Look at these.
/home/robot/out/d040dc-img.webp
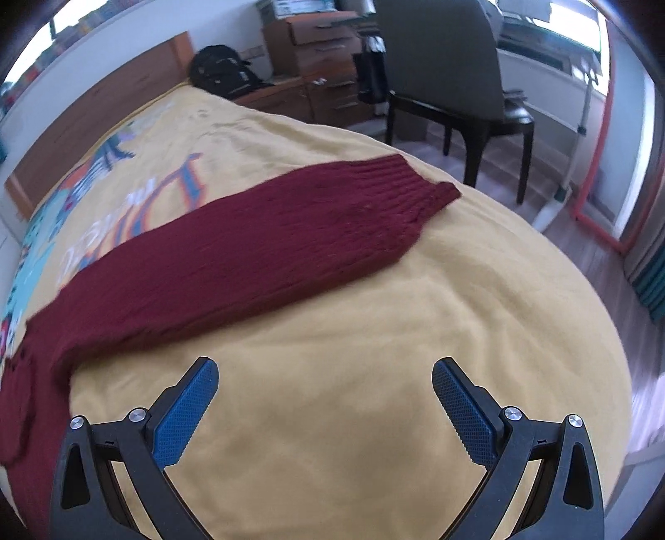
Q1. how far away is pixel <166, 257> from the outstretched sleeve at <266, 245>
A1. 10.1 cm.

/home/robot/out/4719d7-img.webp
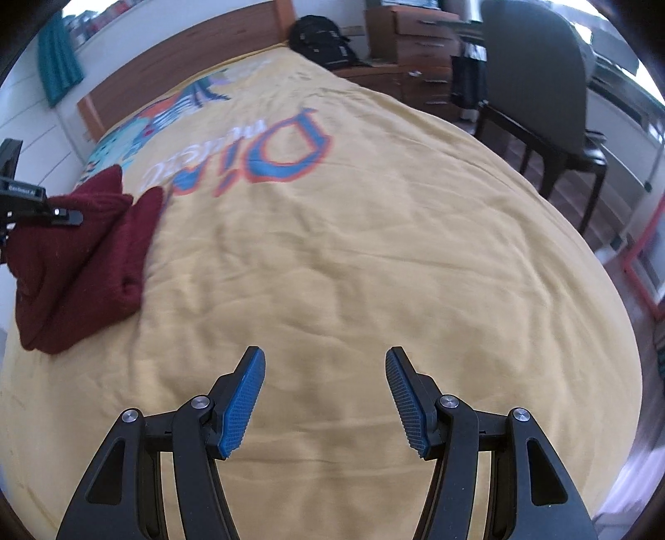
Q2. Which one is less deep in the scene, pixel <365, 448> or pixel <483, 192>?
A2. Pixel <365, 448>.

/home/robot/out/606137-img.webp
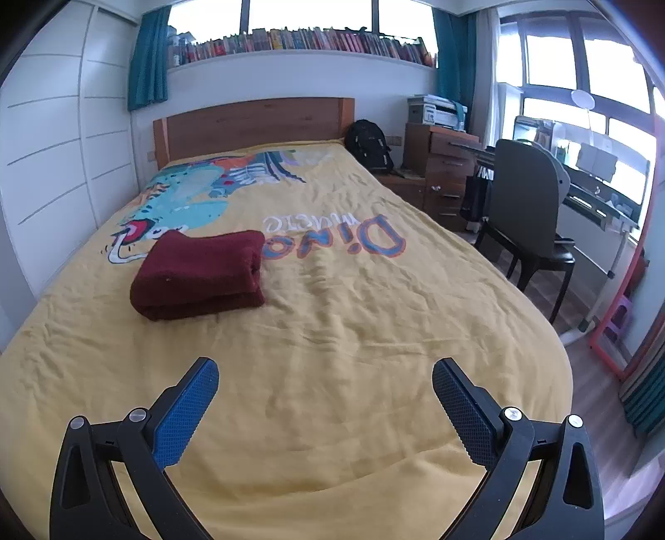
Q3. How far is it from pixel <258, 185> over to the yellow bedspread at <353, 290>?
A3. 87.9 cm.

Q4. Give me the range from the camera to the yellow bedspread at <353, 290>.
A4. 45.7 cm.

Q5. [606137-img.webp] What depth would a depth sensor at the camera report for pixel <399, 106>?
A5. 171.2 cm.

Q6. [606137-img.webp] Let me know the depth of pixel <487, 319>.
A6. 39.4 cm.

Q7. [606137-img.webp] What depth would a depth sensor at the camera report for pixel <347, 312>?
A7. 41.2 cm.

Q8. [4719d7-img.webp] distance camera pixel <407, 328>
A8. 15.7 cm.

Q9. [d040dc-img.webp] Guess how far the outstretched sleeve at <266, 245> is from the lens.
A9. 18.9 cm.

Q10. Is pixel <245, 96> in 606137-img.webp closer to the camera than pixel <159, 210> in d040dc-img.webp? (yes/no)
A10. No.

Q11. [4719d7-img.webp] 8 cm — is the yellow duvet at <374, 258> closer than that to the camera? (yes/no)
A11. No.

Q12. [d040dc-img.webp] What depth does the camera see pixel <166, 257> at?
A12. 20.1 cm.

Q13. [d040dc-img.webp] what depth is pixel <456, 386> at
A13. 8.3 cm.

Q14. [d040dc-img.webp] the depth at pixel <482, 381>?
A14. 11.5 cm.

